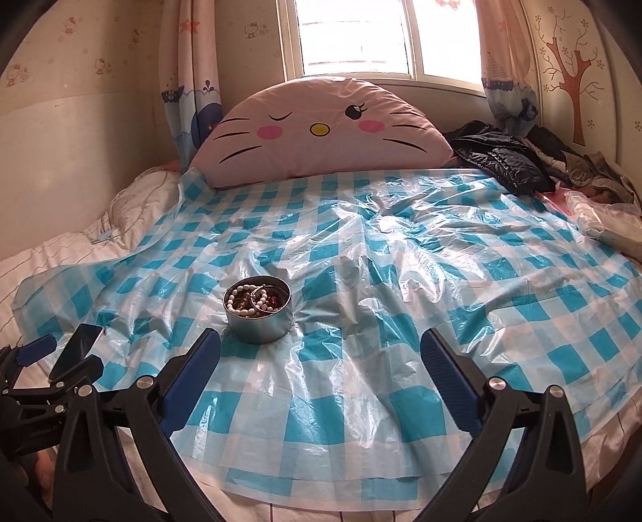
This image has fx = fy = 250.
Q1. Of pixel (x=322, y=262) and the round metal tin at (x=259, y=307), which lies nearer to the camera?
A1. The round metal tin at (x=259, y=307)

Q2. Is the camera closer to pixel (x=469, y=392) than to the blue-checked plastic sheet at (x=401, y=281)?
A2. Yes

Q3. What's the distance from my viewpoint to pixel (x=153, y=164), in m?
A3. About 1.052 m

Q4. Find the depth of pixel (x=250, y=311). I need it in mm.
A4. About 316 mm

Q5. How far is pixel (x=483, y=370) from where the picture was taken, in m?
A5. About 0.208 m

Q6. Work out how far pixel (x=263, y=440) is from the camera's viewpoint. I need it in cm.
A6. About 18.0 cm

